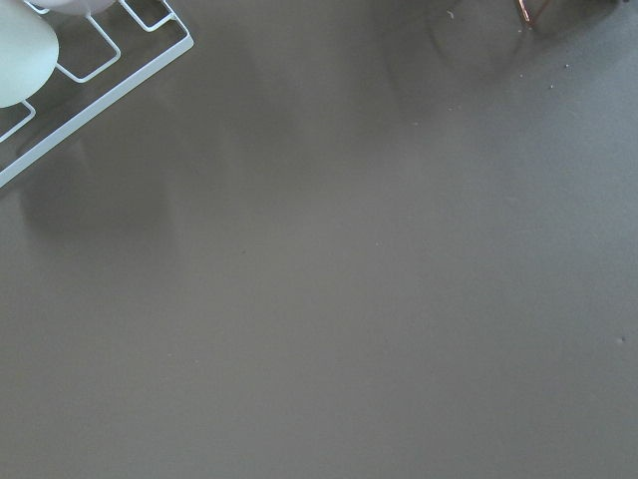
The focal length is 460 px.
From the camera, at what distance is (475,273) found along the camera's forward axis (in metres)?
0.371

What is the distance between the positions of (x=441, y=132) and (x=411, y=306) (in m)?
0.148

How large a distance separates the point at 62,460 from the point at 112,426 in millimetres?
46

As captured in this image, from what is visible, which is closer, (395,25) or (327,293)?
(327,293)

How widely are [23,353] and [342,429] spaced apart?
0.261m

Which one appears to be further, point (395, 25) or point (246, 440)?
point (395, 25)

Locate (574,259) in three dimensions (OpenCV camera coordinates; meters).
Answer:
(0.203, 0.014, 0.369)

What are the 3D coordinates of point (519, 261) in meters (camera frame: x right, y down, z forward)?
(0.160, 0.016, 0.371)

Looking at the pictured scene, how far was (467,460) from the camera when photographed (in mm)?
352

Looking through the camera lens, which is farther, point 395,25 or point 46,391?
point 395,25

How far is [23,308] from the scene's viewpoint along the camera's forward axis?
37.4 cm

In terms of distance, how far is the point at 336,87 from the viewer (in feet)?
1.299

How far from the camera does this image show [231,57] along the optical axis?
401 mm

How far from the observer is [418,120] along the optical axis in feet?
1.281

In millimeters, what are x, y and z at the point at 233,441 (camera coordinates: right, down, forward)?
(-66, 153, 357)

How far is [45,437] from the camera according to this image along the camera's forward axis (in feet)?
1.181

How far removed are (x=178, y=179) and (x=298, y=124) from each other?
110 mm

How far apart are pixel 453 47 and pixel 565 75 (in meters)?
0.098

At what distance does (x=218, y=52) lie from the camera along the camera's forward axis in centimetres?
40.2

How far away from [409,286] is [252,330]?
0.130m

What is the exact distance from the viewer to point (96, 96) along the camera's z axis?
0.397 meters
